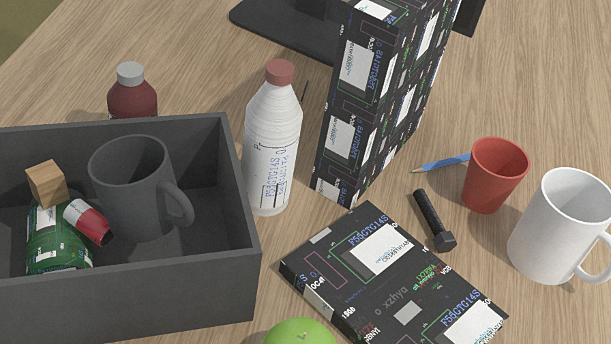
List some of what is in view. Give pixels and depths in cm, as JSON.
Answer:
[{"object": "box", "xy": [378, 89], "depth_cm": 70.9}, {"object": "book", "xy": [387, 285], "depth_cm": 74.6}, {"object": "mug", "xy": [558, 235], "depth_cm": 74.8}, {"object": "block", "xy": [48, 184], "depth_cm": 68.4}]

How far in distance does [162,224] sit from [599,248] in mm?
551

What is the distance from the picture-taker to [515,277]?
2.648 ft

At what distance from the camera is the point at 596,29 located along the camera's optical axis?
122.5cm

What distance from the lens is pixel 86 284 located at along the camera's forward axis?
602 millimetres

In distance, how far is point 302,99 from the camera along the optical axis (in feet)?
3.199

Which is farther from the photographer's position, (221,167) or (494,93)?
(494,93)

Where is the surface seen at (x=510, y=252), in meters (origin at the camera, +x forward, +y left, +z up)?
(0.823, -0.250, -0.098)

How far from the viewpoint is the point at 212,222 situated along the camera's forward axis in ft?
2.628

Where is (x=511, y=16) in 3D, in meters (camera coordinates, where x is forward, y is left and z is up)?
(1.218, -0.372, 0.280)

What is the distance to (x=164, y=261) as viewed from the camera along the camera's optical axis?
2.013 feet

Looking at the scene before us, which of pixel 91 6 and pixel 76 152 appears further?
pixel 91 6

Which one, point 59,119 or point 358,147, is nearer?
point 358,147

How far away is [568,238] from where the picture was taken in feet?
2.443

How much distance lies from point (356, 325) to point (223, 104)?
1.292ft

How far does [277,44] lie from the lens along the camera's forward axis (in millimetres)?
1068

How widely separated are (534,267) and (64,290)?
52.1cm

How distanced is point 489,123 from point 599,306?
1.042 feet
